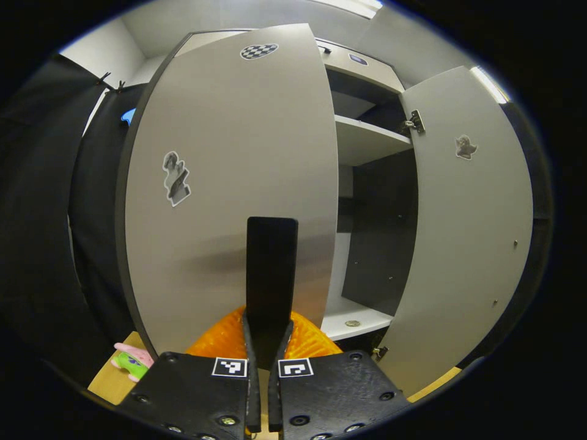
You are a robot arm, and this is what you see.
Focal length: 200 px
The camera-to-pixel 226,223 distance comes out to 19.3 centimetres.
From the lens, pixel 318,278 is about 22.0 centimetres away.
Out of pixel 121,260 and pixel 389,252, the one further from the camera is pixel 389,252.
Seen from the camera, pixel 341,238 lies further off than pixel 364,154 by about 12.0 centimetres.
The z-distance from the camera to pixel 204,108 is 17.9 centimetres.
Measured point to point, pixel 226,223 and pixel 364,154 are 39.0 centimetres apart.
